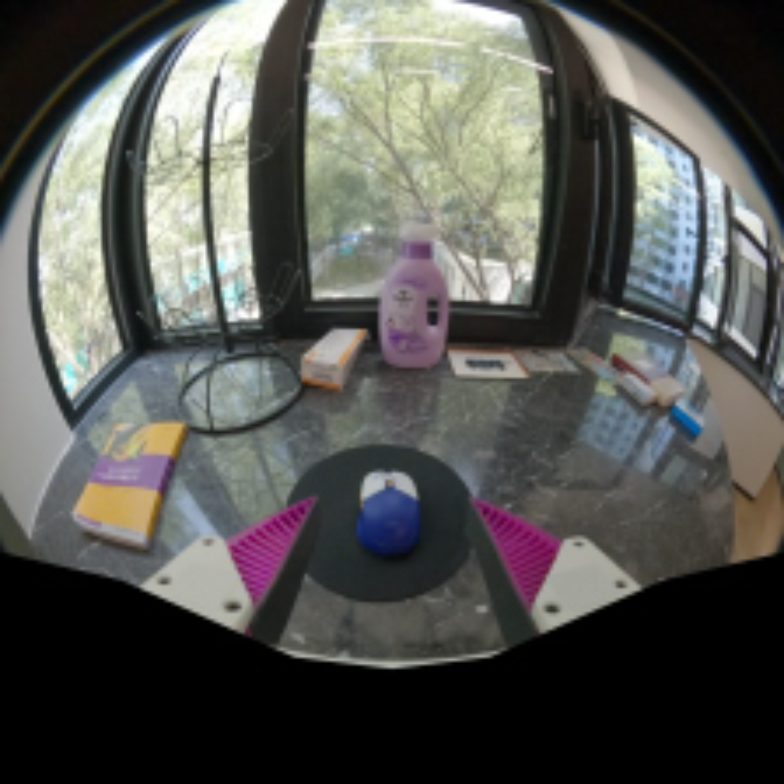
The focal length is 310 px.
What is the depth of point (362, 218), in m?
0.585
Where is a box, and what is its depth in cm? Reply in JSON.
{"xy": [330, 362], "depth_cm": 50.6}
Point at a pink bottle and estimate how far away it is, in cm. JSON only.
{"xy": [407, 337], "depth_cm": 55.8}
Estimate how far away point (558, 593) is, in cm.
6.7
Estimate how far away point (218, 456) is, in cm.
38.4
